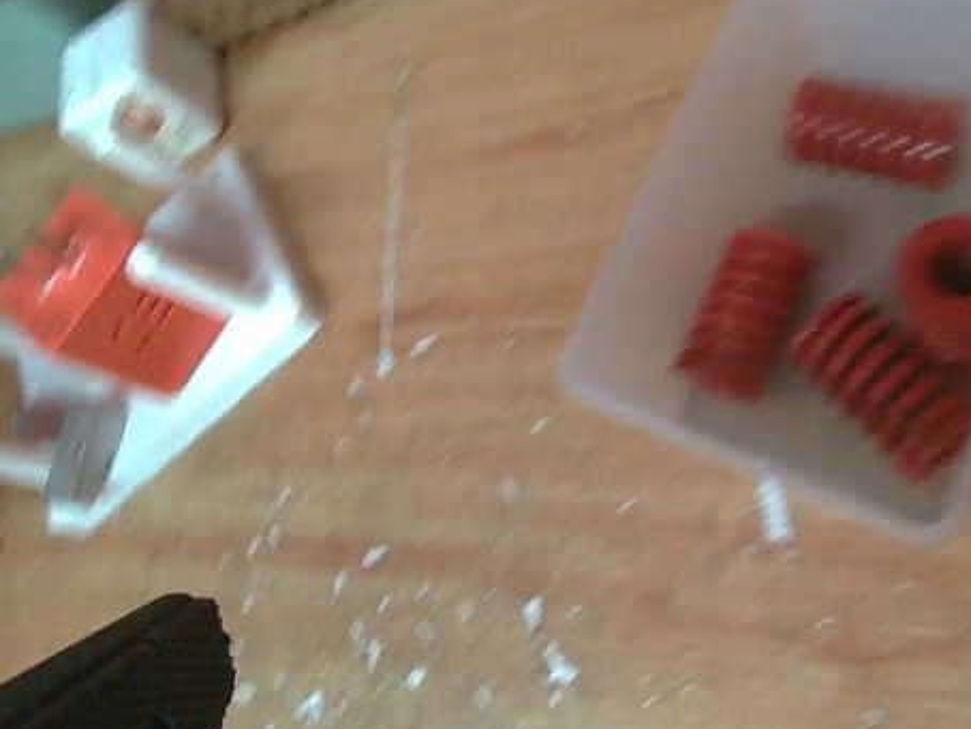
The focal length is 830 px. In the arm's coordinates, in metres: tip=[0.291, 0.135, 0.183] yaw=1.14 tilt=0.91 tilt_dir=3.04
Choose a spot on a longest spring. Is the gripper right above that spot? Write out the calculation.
Longest spring: at (884, 383)
Going straight down, the gripper lands at: (850, 657)
Error right in the image ≈ 0.022 m
Error up in the image ≈ 0.070 m
Image right, in the arm's axes = (cos(yaw), sin(yaw)) = (cos(1.14), sin(1.14)) = (0.418, 0.909)
Image up, in the arm's axes = (-sin(yaw), cos(yaw)) = (-0.909, 0.418)
Move = error right × image right + error up × image up = 0.022 × (0.418, 0.909) + 0.070 × (-0.909, 0.418) = (-0.054, 0.049) m
Goal = tip + move = (0.291, 0.135) + (-0.054, 0.049) = (0.237, 0.184) m
Distance to move = √((-0.054)² + 0.049²) = 0.073 m
Lined up (within 0.02 m)? 0.073 ≥ 0.02, so no
